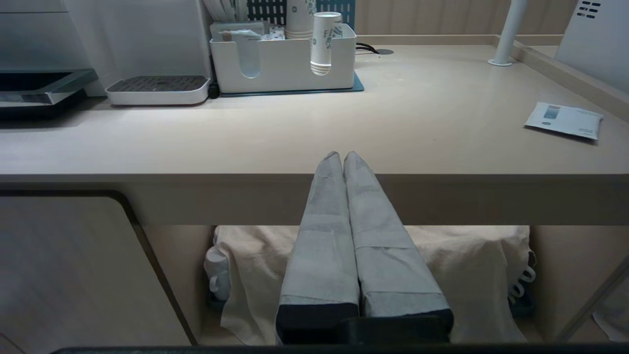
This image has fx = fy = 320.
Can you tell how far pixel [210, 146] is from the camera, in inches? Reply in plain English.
The camera's distance to pixel [210, 146] comes out to 19.3 inches.
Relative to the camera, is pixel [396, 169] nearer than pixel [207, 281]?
yes
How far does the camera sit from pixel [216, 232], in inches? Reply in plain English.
Looking through the camera, pixel [216, 232] is about 31.0 inches away.
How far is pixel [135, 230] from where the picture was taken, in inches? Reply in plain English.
The distance from the camera to pixel [135, 230] is 19.6 inches.
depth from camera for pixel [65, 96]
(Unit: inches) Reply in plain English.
Pixel [65, 96] appears at a camera distance of 21.7 inches.
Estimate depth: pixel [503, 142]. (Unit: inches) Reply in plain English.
Pixel [503, 142] lies at roughly 19.2 inches from the camera.
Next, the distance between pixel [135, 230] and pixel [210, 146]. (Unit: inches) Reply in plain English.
In the real scene, pixel [135, 230] and pixel [210, 146] are separated by 7.0 inches, point to point.
